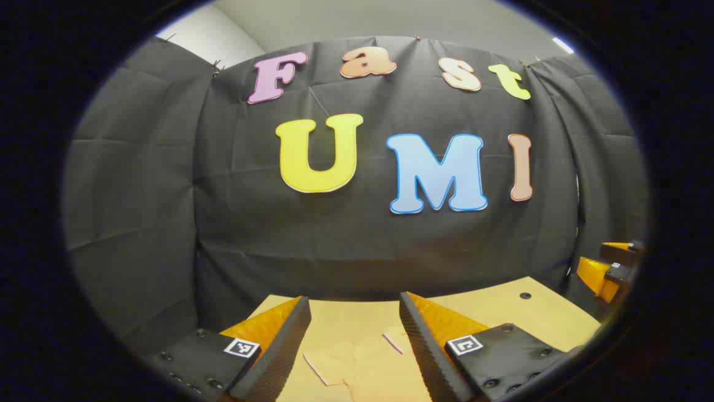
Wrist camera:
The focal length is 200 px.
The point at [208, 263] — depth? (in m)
Approx. 0.758 m.
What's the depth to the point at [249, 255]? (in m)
Approx. 0.752 m.
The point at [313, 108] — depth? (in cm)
Approx. 85.6 cm.
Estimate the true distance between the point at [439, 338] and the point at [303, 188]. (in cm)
Approx. 76.8 cm.
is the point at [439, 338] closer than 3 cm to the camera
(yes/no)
No.
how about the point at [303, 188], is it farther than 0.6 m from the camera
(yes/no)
Yes.
